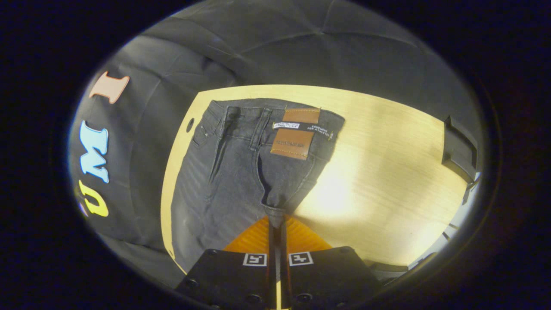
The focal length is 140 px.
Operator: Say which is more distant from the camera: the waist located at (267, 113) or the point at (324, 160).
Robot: The waist located at (267, 113) lies farther out.
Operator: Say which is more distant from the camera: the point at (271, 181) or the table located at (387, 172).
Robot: The point at (271, 181) lies farther out.
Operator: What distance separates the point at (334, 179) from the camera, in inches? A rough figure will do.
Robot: The camera is 5 in from the point at (334, 179).
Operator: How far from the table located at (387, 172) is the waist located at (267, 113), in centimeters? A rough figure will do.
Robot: Around 16 cm, point to point.
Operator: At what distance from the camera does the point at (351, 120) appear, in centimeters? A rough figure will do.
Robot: Roughly 13 cm.
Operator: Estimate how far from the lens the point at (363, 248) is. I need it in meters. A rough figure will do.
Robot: Approximately 0.09 m.
